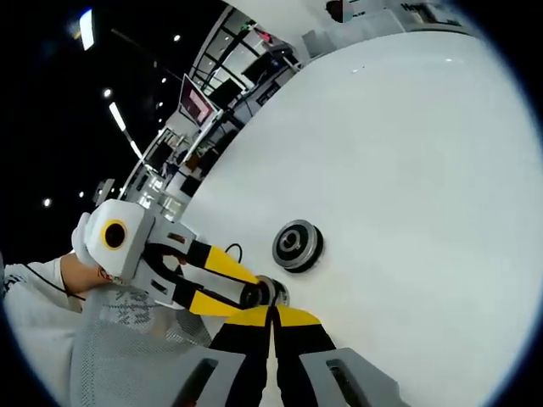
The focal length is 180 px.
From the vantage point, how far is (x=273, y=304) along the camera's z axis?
4.89 inches

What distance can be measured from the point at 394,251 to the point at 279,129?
0.342 metres

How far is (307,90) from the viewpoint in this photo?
41.1 centimetres

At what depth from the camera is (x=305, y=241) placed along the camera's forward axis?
13.5 cm

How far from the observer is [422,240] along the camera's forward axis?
0.288 ft

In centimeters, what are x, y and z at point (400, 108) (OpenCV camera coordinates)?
(15.8, -13.6, 14.9)

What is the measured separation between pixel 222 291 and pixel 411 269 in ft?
0.647

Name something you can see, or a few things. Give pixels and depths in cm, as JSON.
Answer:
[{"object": "dark disc", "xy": [297, 244], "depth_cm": 13.5}]

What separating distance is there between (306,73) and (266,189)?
710 millimetres

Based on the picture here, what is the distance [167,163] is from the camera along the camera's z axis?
3226 millimetres

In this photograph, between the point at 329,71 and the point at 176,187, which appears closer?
the point at 329,71

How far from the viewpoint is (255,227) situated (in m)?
0.222

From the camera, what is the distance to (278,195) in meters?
0.224

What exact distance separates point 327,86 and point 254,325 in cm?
47.0

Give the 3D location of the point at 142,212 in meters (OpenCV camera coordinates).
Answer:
(-0.124, -0.006, 0.136)

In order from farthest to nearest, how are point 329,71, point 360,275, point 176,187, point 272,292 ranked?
point 176,187
point 329,71
point 272,292
point 360,275

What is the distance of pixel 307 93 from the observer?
1.273ft

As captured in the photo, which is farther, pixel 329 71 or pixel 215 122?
pixel 215 122
